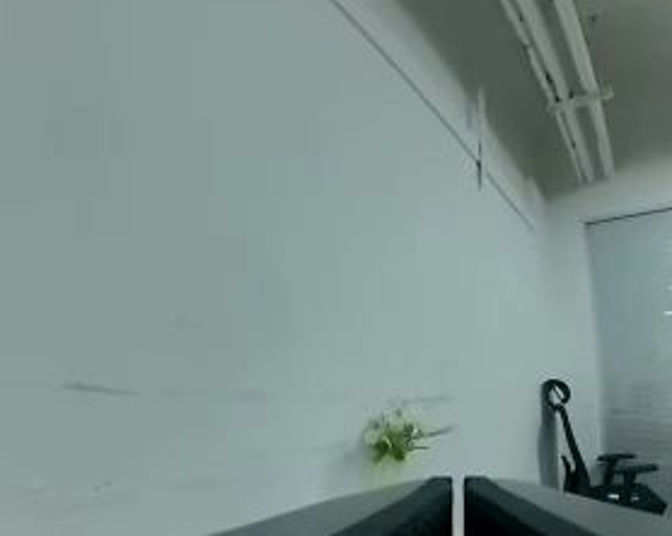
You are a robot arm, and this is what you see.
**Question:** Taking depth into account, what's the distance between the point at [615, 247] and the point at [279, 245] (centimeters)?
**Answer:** Estimated: 246.0 centimeters.

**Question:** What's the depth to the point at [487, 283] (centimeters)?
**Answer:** Its depth is about 144.5 centimeters.

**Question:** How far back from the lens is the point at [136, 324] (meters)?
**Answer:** 0.533 meters, roughly.

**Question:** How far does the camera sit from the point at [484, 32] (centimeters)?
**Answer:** About 198.7 centimeters.

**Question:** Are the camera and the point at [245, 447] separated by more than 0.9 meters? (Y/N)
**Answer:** N

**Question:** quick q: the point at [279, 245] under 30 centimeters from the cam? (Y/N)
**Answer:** N

